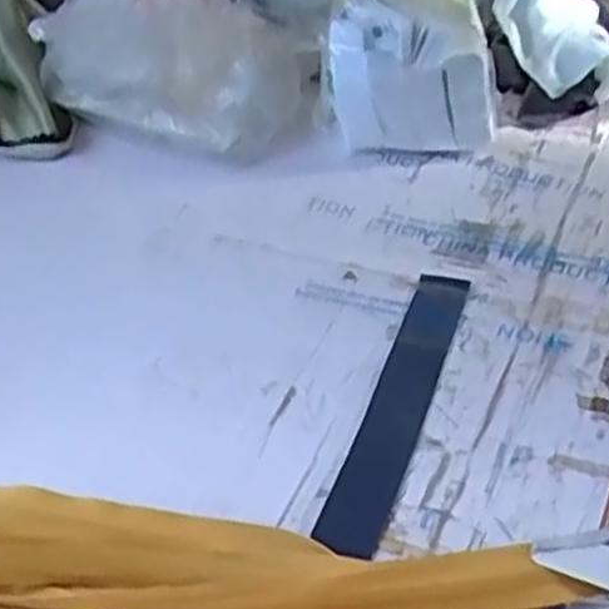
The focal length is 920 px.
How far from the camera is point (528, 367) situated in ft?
1.97

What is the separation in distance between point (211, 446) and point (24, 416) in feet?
0.51

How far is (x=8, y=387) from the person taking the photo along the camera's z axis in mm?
681

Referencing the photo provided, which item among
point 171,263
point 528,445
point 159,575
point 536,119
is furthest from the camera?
point 536,119

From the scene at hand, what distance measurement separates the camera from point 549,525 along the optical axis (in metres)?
0.51

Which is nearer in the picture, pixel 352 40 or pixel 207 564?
pixel 207 564

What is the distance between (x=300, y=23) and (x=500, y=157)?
260mm

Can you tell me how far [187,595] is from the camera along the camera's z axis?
1.531ft

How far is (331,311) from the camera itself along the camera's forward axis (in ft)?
2.19

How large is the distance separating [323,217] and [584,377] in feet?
0.83

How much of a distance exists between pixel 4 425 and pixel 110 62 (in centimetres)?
32.8

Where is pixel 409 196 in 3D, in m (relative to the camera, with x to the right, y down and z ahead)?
(0.083, -0.085, 0.728)

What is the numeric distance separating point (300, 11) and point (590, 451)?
0.55m

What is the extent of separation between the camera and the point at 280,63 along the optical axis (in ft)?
2.56

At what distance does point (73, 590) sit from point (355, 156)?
1.396ft

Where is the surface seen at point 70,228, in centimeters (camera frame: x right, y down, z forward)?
(-19.3, -6.2, 77.6)

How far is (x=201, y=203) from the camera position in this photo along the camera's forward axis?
76.3 cm

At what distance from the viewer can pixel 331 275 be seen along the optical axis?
0.68 metres

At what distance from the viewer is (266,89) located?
2.570ft

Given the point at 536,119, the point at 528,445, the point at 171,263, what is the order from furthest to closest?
the point at 536,119 → the point at 171,263 → the point at 528,445

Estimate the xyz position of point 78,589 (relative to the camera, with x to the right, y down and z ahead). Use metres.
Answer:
(-0.118, 0.149, 0.475)

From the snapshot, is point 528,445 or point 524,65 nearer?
point 528,445

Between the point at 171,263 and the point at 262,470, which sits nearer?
the point at 262,470
